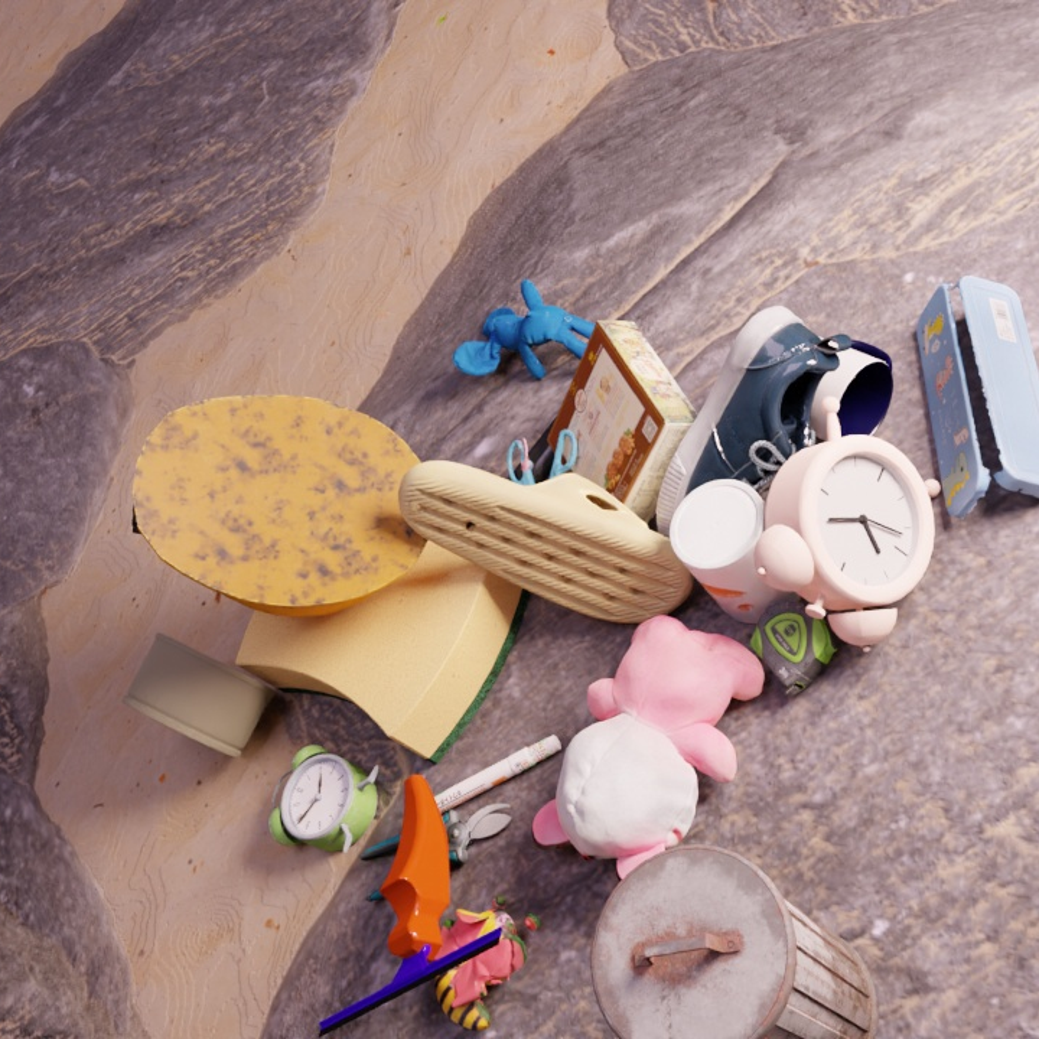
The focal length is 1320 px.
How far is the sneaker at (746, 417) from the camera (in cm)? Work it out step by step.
Edges: (784, 307), (666, 534)
True size across the view ≈ 21.1 cm
Size in the image = √((784 − 666)² + (534 − 307)²) = 256 px
Distance = focal length × true size ÷ size in the image = 1320 × 21.1 ÷ 256 = 108.8 cm
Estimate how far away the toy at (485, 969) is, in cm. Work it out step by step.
Edges: (505, 898), (443, 1011)
True size across the view ≈ 10.2 cm
Size in the image = √((505 − 443)² + (1011 − 898)²) = 129 px
Distance = focal length × true size ÷ size in the image = 1320 × 10.2 ÷ 129 = 104.4 cm
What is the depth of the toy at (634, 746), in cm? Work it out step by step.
Edges: (721, 634), (620, 878)
True size across the view ≈ 20.8 cm
Size in the image = √((721 − 620)² + (878 − 634)²) = 264 px
Distance = focal length × true size ÷ size in the image = 1320 × 20.8 ÷ 264 = 104.0 cm
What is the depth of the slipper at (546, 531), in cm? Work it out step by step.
Edges: (415, 466), (686, 600)
True size across the view ≈ 26.0 cm
Size in the image = √((686 − 415)² + (600 − 466)²) = 302 px
Distance = focal length × true size ÷ size in the image = 1320 × 26.0 ÷ 302 = 113.6 cm
